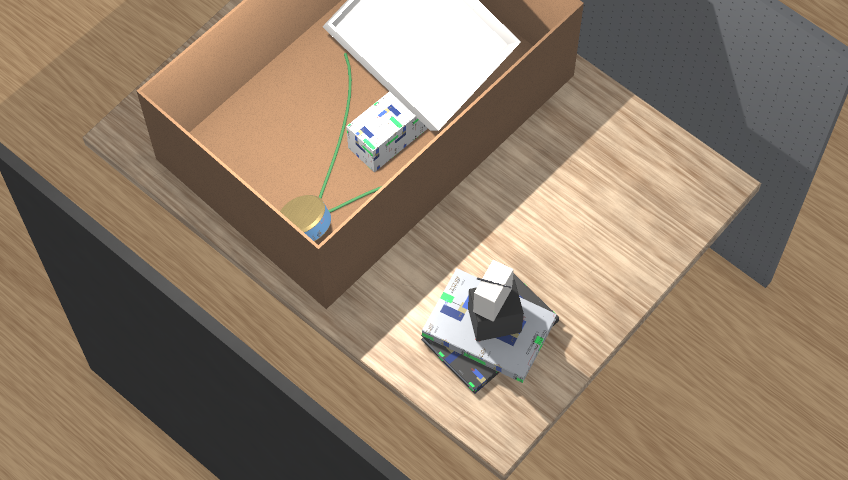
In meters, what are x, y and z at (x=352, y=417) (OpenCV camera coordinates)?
(-0.144, 0.357, 3.560)

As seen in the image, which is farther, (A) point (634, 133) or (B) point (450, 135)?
(A) point (634, 133)

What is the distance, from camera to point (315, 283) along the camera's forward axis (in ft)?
9.102

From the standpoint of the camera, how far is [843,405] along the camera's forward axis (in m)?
3.567

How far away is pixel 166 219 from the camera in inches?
148.00

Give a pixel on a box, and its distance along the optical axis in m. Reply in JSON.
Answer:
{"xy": [383, 131], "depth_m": 2.888}

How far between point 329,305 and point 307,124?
0.337 m

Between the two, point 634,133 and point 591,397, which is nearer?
point 634,133

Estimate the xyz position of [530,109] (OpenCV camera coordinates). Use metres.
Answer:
(0.178, -0.218, 2.965)

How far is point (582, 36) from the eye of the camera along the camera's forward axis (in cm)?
345.0

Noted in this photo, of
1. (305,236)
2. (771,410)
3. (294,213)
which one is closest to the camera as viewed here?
(305,236)

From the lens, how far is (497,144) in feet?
9.683

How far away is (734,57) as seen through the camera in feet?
10.275

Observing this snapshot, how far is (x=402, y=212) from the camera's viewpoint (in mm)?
2812

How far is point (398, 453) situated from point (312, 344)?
11.61 inches

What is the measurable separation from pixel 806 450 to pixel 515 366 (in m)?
1.021

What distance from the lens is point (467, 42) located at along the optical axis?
2.911 m

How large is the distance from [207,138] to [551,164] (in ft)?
1.894
